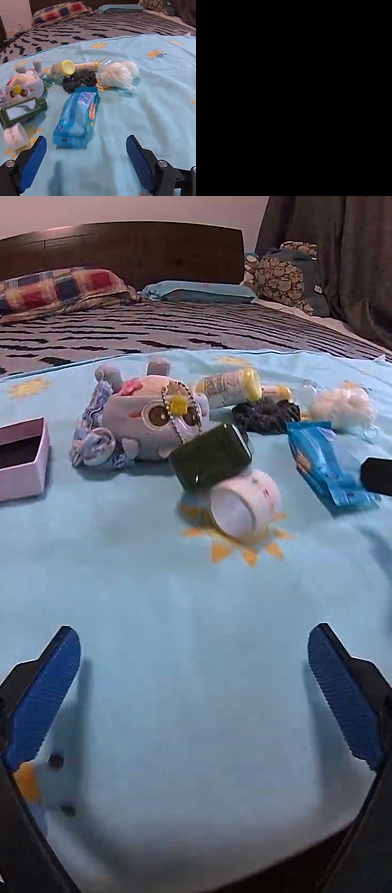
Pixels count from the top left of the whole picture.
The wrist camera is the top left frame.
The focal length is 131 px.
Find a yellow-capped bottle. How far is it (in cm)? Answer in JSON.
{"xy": [62, 69], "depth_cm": 22.5}
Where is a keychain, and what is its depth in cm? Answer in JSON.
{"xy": [48, 83], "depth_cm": 26.8}
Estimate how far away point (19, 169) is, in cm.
6.8
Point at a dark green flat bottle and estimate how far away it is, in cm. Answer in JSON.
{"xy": [22, 111], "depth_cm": 17.0}
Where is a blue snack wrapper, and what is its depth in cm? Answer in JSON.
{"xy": [78, 118], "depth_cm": 15.9}
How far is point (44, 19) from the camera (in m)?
1.134
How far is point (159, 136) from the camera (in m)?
0.129
